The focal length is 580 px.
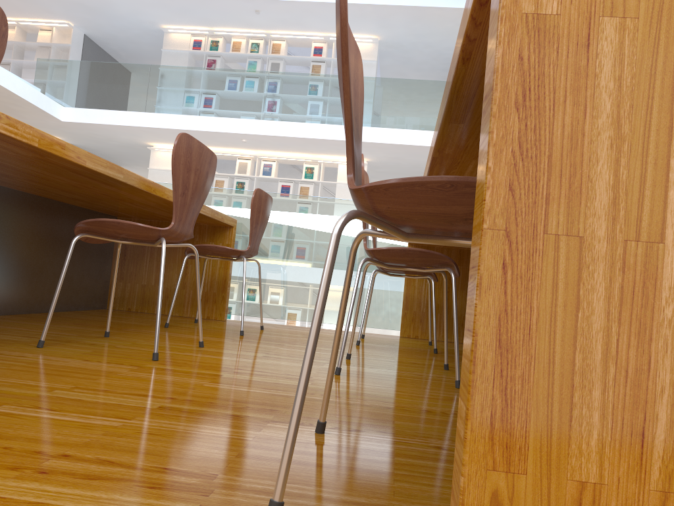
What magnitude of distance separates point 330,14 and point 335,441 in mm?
8759

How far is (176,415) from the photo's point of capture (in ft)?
3.55

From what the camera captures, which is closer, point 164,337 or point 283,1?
point 164,337

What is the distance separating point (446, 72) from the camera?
10721 mm

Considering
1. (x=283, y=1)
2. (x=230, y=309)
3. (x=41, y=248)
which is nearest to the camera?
(x=41, y=248)

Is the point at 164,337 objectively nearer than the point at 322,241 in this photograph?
Yes

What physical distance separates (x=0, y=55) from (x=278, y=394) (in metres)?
0.89

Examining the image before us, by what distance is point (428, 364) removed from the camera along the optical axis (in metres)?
2.26

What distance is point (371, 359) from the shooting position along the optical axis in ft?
7.32

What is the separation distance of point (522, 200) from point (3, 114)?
56.0 inches

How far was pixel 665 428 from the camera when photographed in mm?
355

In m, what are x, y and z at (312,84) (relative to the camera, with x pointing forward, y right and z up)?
(8.52, -0.35, 2.46)

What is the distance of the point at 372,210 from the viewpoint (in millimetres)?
763

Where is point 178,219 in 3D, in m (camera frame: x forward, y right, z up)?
(1.87, -0.51, 0.11)

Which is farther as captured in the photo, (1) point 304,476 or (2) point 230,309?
(2) point 230,309

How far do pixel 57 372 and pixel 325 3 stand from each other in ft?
26.8

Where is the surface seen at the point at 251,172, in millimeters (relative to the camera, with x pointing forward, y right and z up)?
(9781, -1428, 1351)

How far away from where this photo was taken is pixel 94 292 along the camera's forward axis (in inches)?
131

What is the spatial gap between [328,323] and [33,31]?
32.3 ft

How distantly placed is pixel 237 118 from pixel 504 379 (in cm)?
851

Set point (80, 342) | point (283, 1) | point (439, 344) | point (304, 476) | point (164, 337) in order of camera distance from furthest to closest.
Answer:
point (283, 1) → point (439, 344) → point (164, 337) → point (80, 342) → point (304, 476)

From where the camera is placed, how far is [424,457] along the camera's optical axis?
957 millimetres

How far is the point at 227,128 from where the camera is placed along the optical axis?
849 cm
